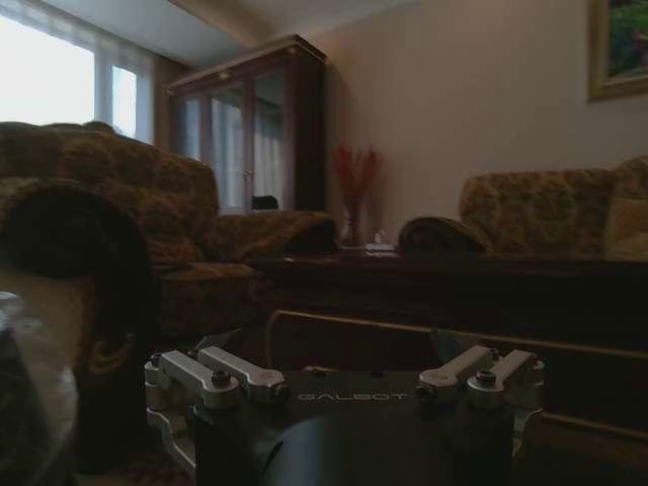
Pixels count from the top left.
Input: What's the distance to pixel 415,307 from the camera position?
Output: 23.1 in or so.
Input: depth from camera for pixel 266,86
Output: Somewhere near 120.3 in.
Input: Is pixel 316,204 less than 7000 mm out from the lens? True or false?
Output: True.
